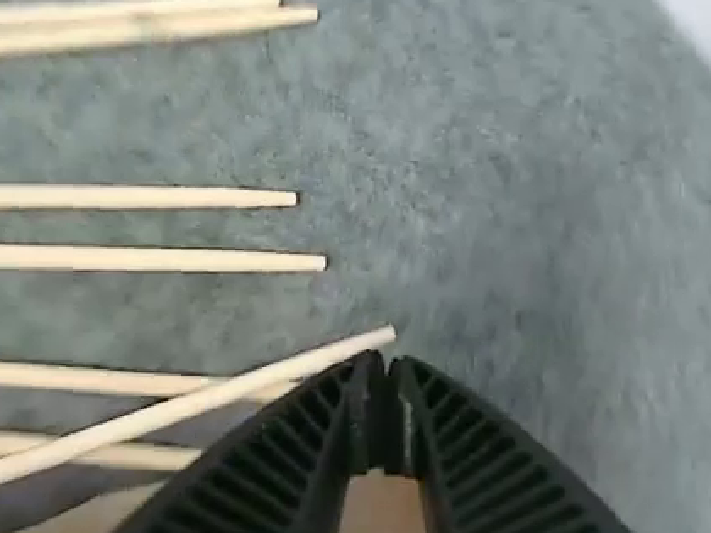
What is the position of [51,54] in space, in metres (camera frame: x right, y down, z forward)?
(-0.076, -0.053, 0.202)

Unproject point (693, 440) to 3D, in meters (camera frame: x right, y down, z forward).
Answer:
(0.117, 0.061, 0.257)

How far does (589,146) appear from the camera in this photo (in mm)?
256

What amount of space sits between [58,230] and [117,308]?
2.4 cm

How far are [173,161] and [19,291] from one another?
49mm

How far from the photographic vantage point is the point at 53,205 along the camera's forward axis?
19.7cm

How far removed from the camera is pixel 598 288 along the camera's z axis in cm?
25.1

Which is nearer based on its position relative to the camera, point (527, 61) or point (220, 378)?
point (220, 378)

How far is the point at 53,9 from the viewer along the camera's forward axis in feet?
0.663

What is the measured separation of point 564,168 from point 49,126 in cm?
15.4

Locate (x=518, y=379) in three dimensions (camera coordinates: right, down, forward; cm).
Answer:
(5.1, 3.6, 23.8)

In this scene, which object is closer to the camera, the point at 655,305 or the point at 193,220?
the point at 193,220

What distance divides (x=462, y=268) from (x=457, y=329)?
1.9 centimetres

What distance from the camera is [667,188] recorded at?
0.265 metres

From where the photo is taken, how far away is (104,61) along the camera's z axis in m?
0.206

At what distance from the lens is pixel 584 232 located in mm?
252

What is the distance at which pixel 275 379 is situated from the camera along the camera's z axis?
211 mm

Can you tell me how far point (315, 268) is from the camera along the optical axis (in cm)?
21.8

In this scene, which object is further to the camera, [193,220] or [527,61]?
[527,61]

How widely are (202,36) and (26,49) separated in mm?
43

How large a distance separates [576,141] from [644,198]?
3.4 centimetres
